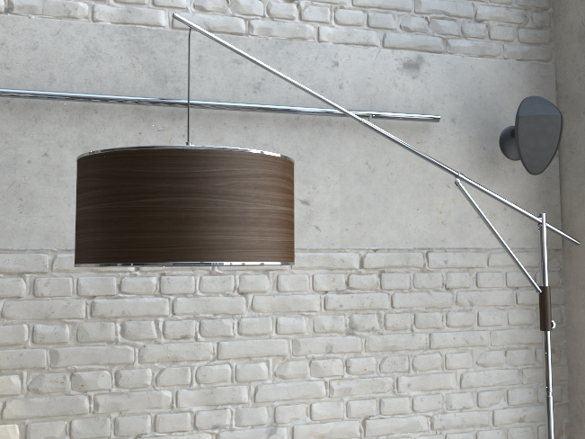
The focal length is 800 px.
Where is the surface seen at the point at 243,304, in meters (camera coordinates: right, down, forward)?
(-0.17, 0.30, 2.85)

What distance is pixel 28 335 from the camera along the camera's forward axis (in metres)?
2.65

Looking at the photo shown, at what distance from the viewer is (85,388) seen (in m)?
2.69

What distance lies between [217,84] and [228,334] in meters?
0.89

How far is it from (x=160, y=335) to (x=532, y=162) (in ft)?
5.00

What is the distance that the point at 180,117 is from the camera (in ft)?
9.28

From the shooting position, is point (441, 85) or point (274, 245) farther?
point (441, 85)

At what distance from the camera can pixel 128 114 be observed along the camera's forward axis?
2.78 meters

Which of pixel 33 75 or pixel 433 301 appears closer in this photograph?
pixel 33 75

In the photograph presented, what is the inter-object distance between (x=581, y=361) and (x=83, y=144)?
2.07m

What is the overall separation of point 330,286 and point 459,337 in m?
0.57

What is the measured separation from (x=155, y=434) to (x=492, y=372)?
1312mm

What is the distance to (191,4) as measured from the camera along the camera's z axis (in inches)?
113

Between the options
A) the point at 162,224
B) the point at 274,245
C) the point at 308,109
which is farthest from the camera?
the point at 308,109

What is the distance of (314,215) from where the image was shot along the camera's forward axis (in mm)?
2948

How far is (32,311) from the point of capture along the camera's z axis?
105 inches

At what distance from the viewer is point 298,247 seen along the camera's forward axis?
9.59 ft

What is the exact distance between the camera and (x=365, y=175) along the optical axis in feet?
9.89

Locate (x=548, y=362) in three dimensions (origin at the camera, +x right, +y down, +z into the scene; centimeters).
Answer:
(90, 50, 276)

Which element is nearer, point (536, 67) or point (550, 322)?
point (550, 322)

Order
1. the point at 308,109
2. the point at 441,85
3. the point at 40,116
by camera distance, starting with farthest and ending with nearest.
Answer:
the point at 441,85, the point at 308,109, the point at 40,116

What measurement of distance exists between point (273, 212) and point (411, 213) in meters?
1.24

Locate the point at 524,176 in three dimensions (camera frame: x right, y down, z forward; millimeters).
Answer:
(953, -175, 3216)
